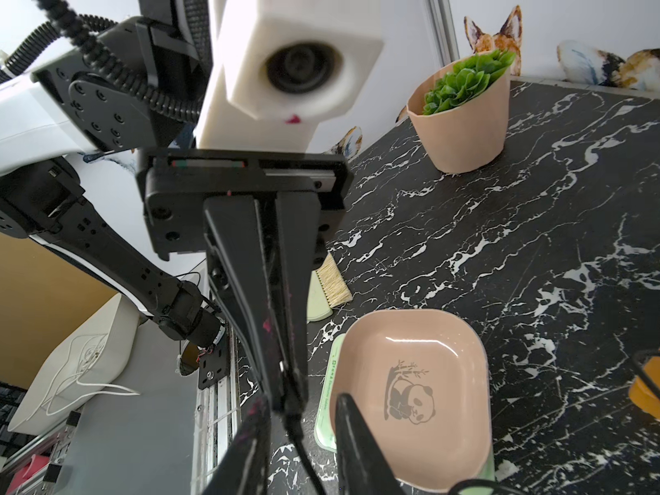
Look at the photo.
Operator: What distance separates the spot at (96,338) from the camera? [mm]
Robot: Roughly 666 millimeters from the viewpoint.
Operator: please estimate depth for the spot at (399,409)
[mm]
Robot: 286 millimeters, roughly.
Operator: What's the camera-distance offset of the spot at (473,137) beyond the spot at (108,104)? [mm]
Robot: About 273 millimeters further away.
